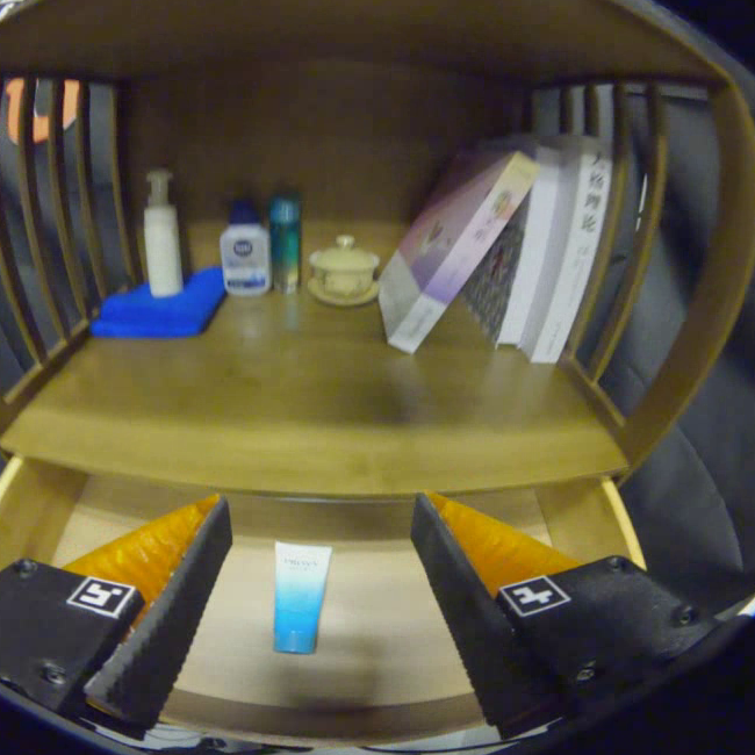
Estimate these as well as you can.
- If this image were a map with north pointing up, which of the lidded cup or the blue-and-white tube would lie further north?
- the lidded cup
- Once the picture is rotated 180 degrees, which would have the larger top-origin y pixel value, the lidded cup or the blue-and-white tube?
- the lidded cup
